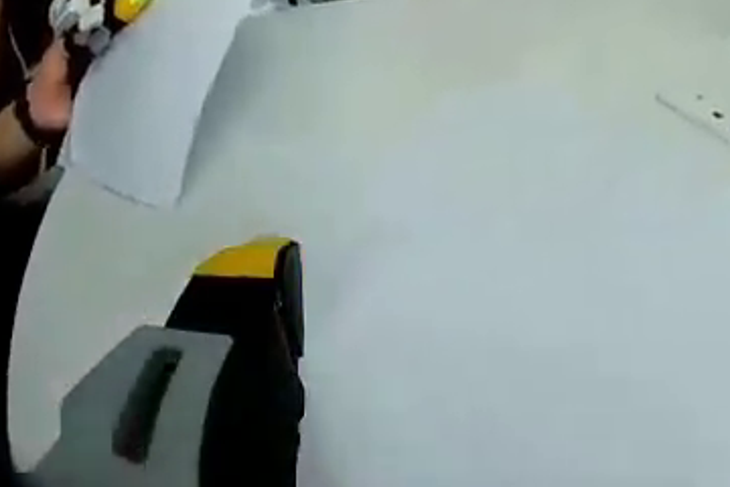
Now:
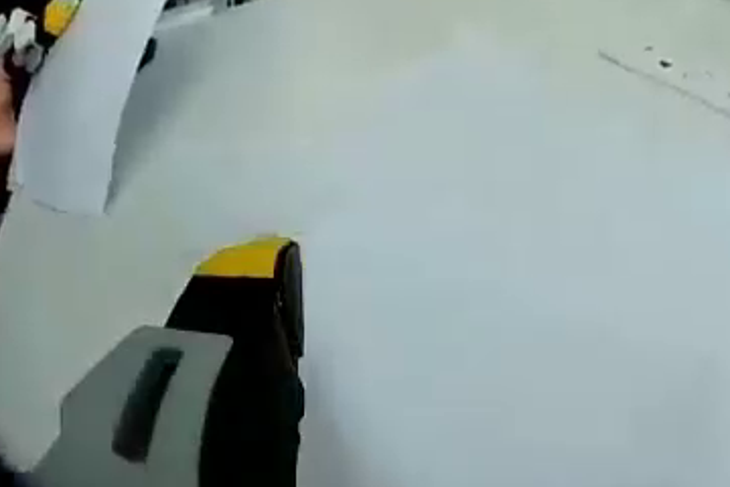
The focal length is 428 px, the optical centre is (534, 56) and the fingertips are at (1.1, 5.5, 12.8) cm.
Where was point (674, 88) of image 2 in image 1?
[716, 136]
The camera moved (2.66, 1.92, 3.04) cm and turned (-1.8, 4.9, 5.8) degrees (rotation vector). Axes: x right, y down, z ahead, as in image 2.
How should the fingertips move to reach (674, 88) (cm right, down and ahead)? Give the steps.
Match in image 1: (716, 136)
Lens distortion: too large to triangulate
Depth by eye ≈ 31.3 cm
Right of the camera ≈ 10.7 cm
Down from the camera ≈ 2.4 cm
From the fingertips = (right, down, depth) - fingertips = (10.7, 2.4, 31.3) - (1.1, 5.5, 12.8) = (9.6, -3.1, 18.5) cm
Would the fingertips close on that exact spot? no
